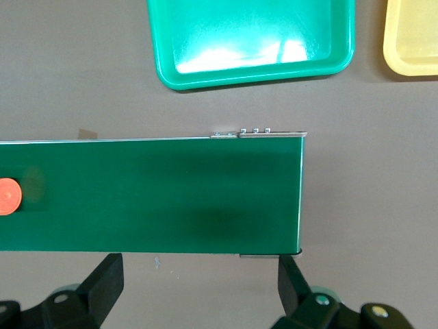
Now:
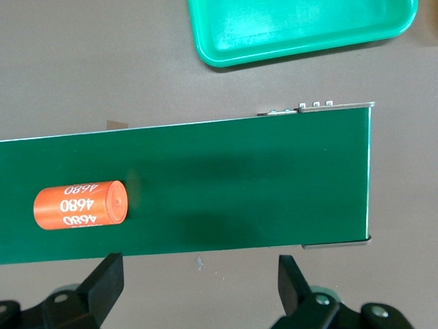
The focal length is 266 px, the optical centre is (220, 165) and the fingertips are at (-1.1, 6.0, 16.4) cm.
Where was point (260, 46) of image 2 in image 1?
[216, 72]
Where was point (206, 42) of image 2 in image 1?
[166, 67]
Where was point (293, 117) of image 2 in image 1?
[234, 141]
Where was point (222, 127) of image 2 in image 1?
[176, 144]
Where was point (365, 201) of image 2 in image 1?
[296, 219]
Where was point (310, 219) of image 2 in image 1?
[247, 232]
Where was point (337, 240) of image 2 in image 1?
[270, 252]
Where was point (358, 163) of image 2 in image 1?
[291, 185]
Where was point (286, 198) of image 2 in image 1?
[227, 211]
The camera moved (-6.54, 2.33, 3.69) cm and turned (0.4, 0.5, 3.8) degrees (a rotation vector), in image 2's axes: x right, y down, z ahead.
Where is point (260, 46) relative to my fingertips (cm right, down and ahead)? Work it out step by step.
Same point in image 1: (216, 72)
Lens distortion: small
Without the rotation = (216, 72) rotated by (-0.4, -0.5, -3.8) degrees = (208, 75)
Parallax in x = 208 − 260 = -52 px
Pixels from centre = 208 − 220 = -12 px
Depth = (focal length × move right − pixels from centre × move ahead) ÷ parallax = (266 × (-6.54) − (-12) × 3.69) ÷ (-52) = (-1739.64 − (-44.28)) ÷ (-52) = -1695.36 ÷ (-52) = 32.6 cm
Right of the camera ≈ 4.9 cm
Down from the camera ≈ -14.8 cm
Offset = (right, down, depth) − fingertips = (4.9, -14.8, 32.6) − (-1.1, 6.0, 16.4) = (6.0, -20.8, 16.2) cm
Would closing now pinch that exact spot? no
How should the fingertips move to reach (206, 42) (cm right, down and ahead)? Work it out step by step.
Same point in image 1: (166, 67)
Lens distortion: small
Without the rotation = (166, 67) rotated by (-0.4, -0.5, -3.8) degrees = (157, 73)
Parallax in x = 157 − 206 = -49 px
Pixels from centre = 157 − 220 = -63 px
Depth = (focal length × move right − pixels from centre × move ahead) ÷ parallax = (266 × (-6.54) − (-63) × 3.69) ÷ (-49) = (-1739.64 − (-232.47)) ÷ (-49) = -1507.17 ÷ (-49) = 30.8 cm
Right of the camera ≈ -1.7 cm
Down from the camera ≈ -14.4 cm
Offset = (right, down, depth) − fingertips = (-1.7, -14.4, 30.8) − (-1.1, 6.0, 16.4) = (-0.6, -20.4, 14.4) cm
Would closing now pinch that exact spot? no
